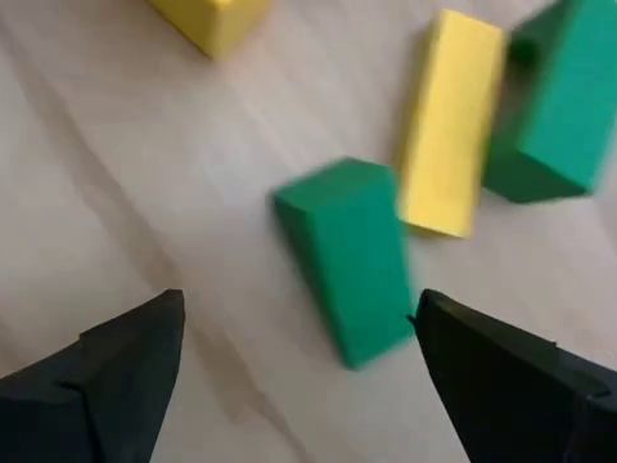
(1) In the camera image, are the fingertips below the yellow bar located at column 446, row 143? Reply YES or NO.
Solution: YES.
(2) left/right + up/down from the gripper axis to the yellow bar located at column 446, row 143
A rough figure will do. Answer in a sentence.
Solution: Move the gripper 5 cm to the right and 4 cm up.
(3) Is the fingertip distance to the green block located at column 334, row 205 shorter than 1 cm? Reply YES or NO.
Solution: NO
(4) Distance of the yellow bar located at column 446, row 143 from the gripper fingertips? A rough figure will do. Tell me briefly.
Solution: 7 cm.
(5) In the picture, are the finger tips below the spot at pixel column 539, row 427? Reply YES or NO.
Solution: NO.
